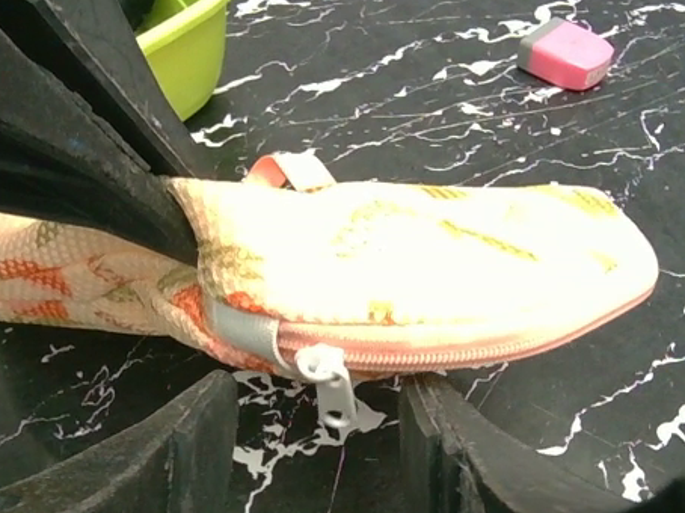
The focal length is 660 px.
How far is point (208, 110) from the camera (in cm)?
42.8
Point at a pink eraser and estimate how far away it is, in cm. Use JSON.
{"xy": [566, 55], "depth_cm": 41.9}
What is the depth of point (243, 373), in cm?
30.5
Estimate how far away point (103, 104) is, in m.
0.129
